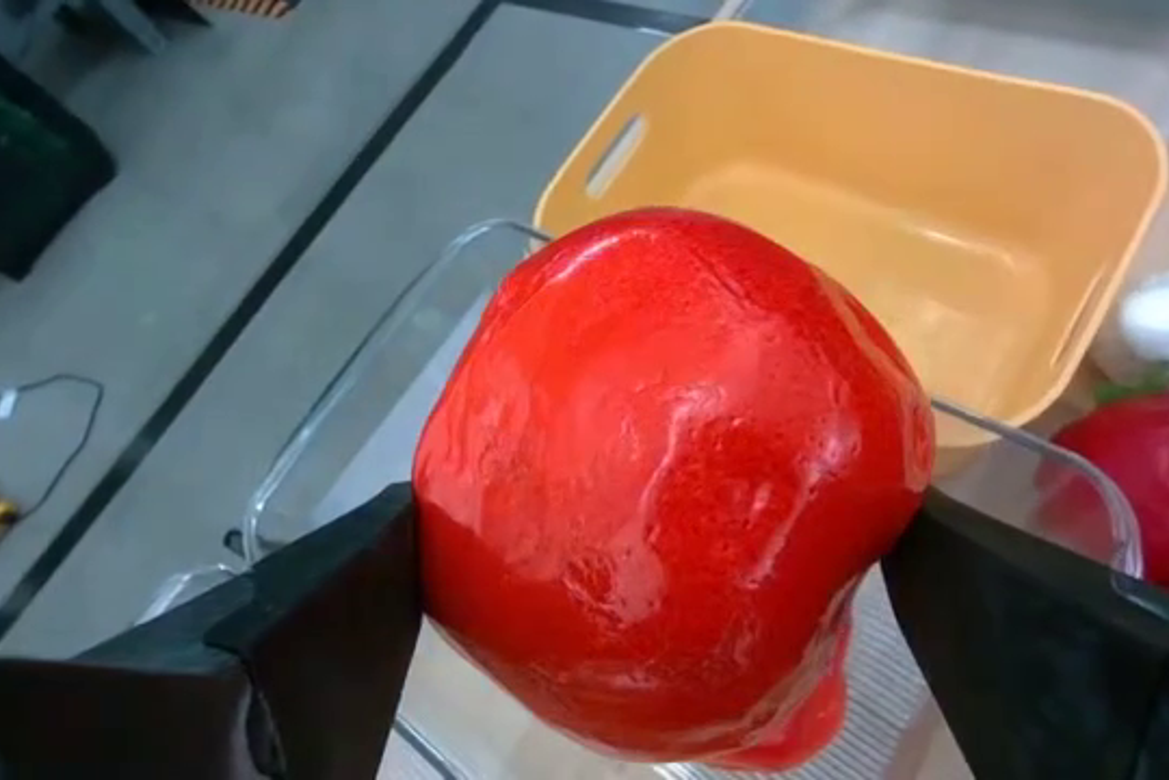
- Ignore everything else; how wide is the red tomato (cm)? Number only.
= 6.2
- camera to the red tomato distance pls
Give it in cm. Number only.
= 8.2
